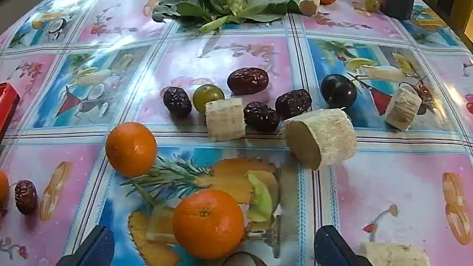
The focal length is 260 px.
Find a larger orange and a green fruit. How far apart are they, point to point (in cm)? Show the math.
Larger orange: pixel (207, 218), depth: about 11.4 cm
Green fruit: pixel (207, 92), depth: about 17.2 cm
Offset across the image: about 7.0 cm
Depth offset = 17.2 - 11.4 = 5.8 cm
Total distance = sqrt(offset across the image^2 + depth offset^2) = sqrt(7.0^2 + 5.8^2) = 9.1 cm
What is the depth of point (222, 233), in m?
0.114
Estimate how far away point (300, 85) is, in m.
0.192
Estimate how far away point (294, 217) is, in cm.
13.6
